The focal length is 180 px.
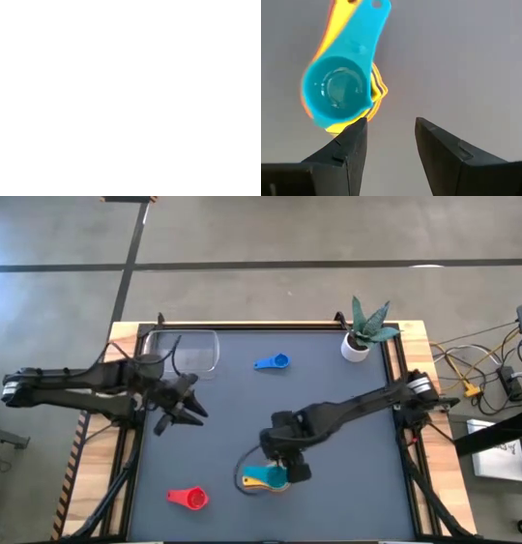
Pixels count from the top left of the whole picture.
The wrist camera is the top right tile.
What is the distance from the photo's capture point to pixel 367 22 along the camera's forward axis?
17.3 centimetres

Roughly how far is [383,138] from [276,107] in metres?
0.15

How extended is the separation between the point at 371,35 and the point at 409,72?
84 mm

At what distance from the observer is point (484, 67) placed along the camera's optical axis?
9.54 inches

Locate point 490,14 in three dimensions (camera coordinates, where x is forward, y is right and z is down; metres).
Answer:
(0.238, 0.126, -0.107)

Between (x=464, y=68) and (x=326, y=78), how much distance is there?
173mm

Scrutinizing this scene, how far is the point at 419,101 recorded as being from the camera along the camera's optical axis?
0.801ft

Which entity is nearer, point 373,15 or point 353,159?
point 353,159

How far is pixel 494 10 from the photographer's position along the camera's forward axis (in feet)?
0.78

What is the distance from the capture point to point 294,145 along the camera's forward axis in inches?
9.46

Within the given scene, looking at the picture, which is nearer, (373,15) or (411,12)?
(373,15)

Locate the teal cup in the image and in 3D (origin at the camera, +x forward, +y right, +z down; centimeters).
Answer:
(338, 90), at (18.8, -5.7, -0.8)

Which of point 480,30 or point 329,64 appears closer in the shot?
point 329,64

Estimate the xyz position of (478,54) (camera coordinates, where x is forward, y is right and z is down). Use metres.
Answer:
(0.241, 0.112, -0.057)

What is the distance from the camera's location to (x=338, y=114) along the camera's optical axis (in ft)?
0.60

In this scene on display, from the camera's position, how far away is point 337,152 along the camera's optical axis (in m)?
0.06

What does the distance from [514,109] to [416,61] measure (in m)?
0.14

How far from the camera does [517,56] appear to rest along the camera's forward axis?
24.3cm
